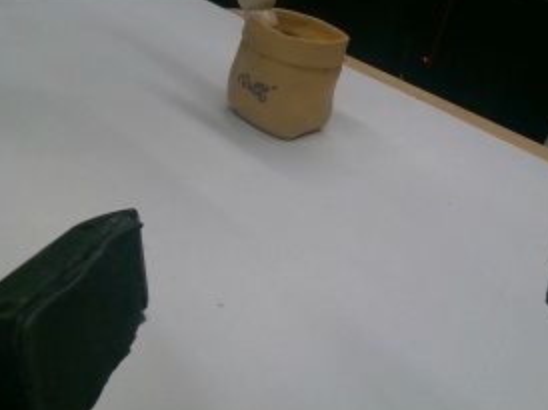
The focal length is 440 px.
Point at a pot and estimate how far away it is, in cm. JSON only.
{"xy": [287, 75], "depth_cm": 30.4}
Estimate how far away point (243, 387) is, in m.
0.163
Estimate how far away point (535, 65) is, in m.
1.547
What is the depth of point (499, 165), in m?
0.378
